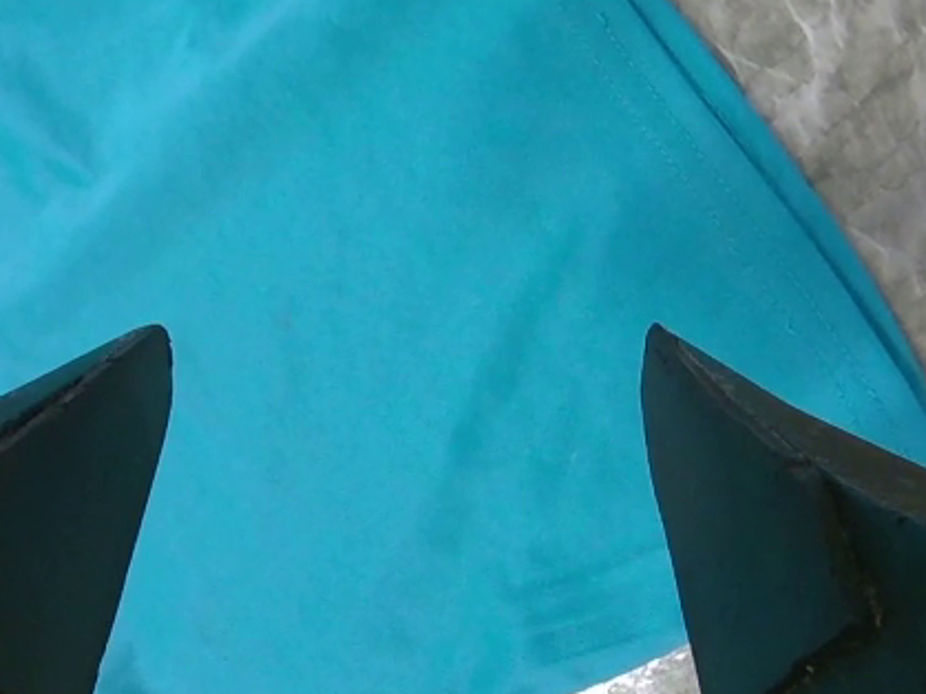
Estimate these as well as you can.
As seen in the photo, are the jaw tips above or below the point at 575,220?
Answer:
The jaw tips appear below the point at 575,220 in the photo.
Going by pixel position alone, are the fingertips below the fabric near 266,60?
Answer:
Yes.
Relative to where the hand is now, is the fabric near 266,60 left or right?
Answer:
Left, no doubt.
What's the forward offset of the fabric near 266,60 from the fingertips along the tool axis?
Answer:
Looks like 15.1 centimeters.
